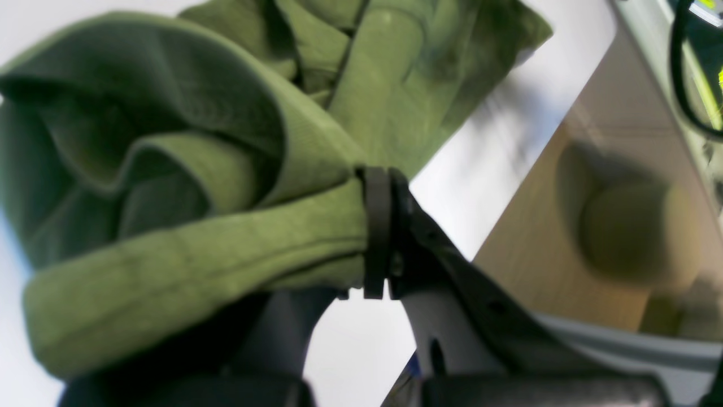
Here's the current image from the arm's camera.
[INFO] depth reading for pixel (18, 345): 0.128 m
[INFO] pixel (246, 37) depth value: 0.174 m
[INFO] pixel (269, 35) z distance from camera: 0.176 m
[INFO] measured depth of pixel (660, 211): 1.298 m
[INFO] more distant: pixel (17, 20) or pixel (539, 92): pixel (539, 92)
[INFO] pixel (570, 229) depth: 1.505 m
